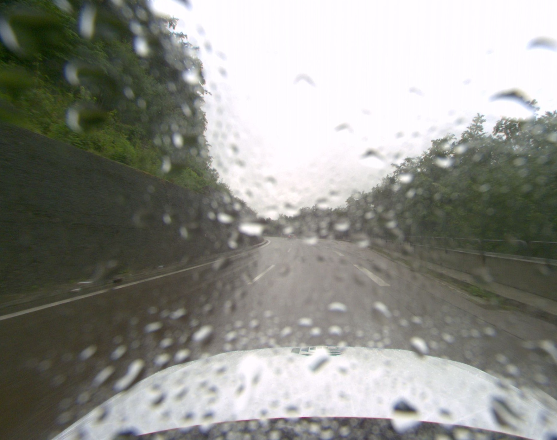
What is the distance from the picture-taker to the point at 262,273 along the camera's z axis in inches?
467

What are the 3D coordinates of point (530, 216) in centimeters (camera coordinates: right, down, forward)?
(1135, -13, 1259)

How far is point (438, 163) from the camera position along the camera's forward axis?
1569 inches

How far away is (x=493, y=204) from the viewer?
1613cm

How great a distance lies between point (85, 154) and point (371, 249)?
22269 millimetres

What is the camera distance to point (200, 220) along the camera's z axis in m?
23.7

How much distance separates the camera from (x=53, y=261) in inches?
389

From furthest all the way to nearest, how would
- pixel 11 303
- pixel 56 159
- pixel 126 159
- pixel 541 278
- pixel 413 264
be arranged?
pixel 126 159 > pixel 413 264 > pixel 56 159 > pixel 11 303 > pixel 541 278

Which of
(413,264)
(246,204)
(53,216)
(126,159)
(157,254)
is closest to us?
(53,216)

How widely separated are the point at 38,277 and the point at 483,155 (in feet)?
120

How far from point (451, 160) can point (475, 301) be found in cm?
4308

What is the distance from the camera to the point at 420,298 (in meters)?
6.43

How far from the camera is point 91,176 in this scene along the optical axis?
12.9 m

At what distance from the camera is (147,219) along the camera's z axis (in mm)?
15804

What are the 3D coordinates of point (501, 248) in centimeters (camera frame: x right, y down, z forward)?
(1085, 137, 1374)

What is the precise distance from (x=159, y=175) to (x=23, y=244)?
12.2 m

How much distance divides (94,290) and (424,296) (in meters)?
8.63

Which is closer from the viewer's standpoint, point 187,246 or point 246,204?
point 187,246

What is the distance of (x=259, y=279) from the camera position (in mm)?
10234

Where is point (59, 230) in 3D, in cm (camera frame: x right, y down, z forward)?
(-689, 37, 1064)

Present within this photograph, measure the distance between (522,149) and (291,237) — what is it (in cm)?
5544

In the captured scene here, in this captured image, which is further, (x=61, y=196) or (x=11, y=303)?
(x=61, y=196)

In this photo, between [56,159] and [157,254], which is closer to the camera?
[56,159]
